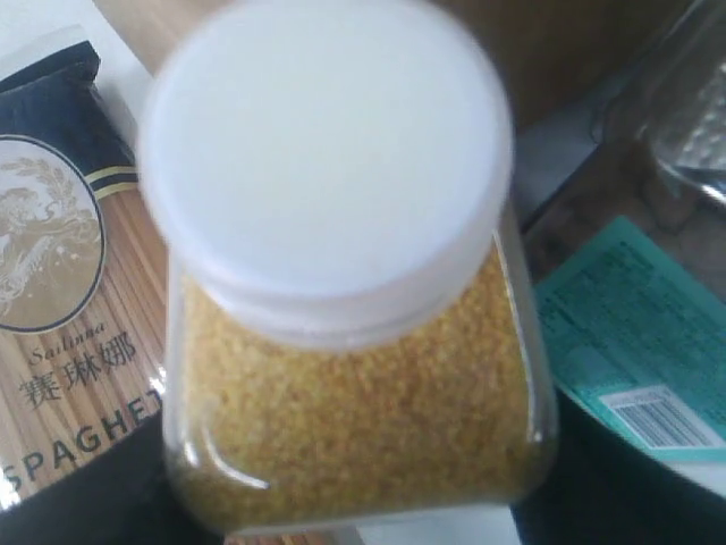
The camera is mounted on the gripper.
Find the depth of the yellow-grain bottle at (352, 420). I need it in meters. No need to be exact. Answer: Maybe 0.07m.
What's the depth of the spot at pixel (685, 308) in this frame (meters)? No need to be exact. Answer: It's 0.12m away.
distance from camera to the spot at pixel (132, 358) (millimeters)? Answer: That's 174mm.
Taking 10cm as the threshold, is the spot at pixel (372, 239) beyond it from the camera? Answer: nope
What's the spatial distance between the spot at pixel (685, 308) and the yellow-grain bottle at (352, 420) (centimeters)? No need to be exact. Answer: approx 8cm
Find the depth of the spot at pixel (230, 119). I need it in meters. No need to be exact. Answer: 0.06m from the camera.
